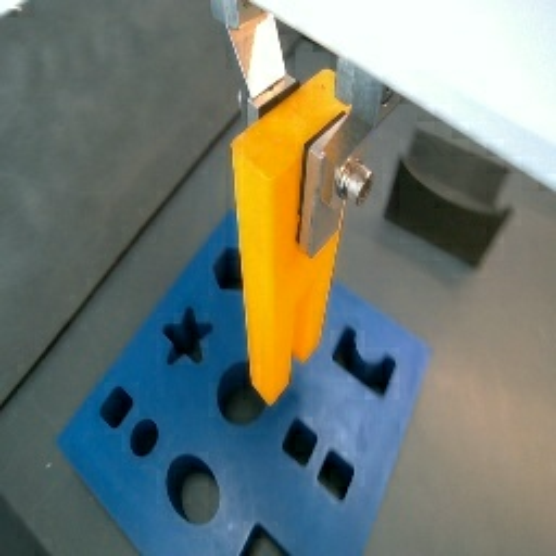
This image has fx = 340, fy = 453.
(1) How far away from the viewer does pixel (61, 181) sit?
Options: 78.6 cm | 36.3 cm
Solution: 36.3 cm
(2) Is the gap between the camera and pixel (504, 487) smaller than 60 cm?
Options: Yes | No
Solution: Yes
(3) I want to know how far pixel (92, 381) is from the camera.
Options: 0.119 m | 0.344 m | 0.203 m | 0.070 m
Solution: 0.344 m
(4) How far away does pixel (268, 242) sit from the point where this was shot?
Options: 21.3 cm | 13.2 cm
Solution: 13.2 cm
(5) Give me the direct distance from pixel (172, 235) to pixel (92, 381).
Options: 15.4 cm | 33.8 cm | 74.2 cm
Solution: 15.4 cm
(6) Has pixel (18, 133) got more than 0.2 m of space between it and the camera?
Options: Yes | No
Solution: Yes
